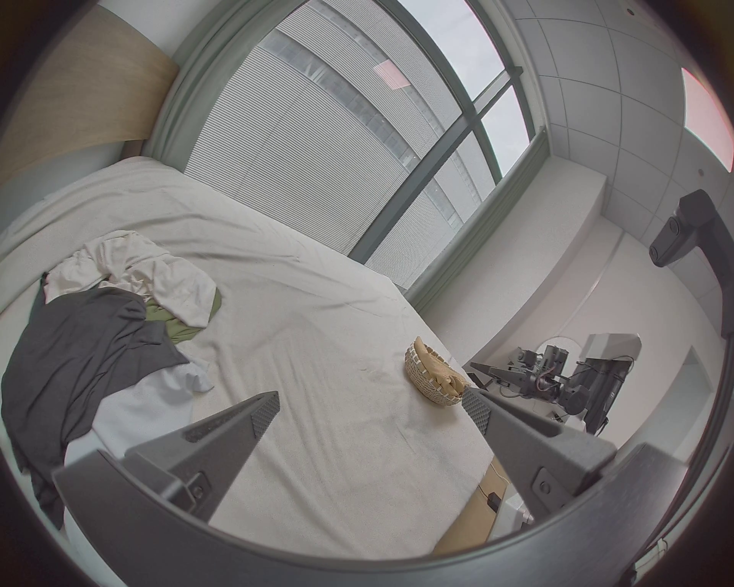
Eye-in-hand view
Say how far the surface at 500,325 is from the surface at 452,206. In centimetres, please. 124.1
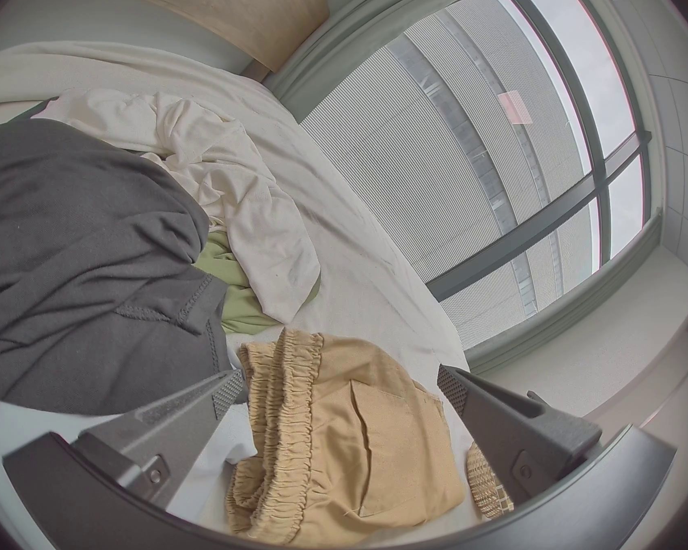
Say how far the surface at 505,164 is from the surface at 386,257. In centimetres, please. 102.1
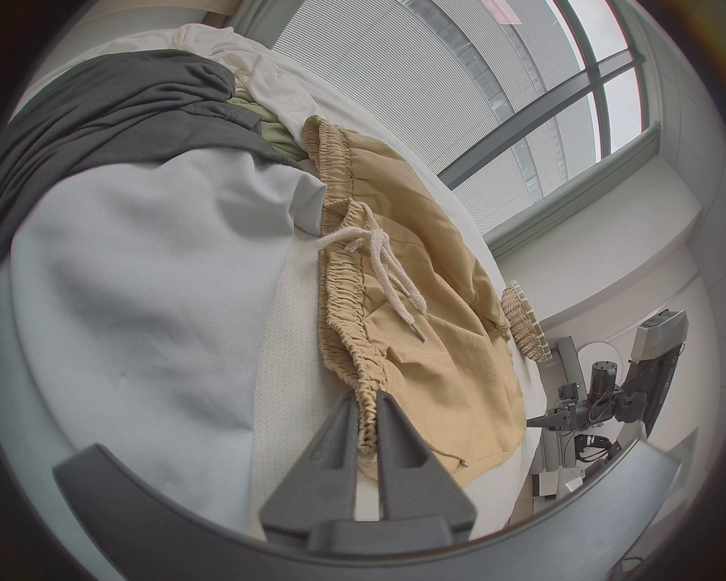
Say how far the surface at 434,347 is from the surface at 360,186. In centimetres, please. 15.2
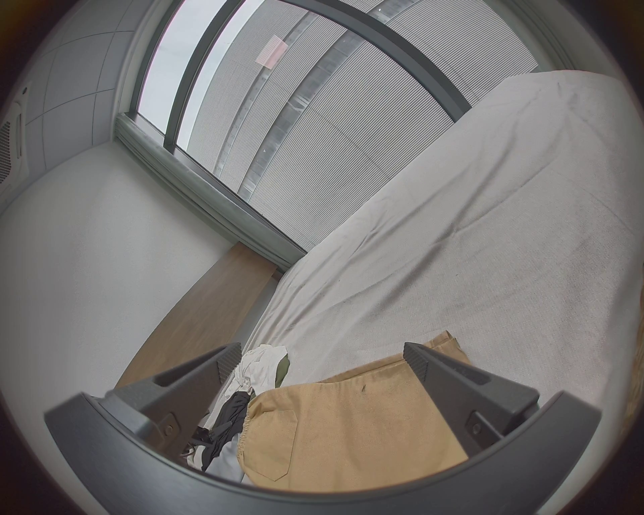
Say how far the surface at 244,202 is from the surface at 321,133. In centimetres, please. 77.8
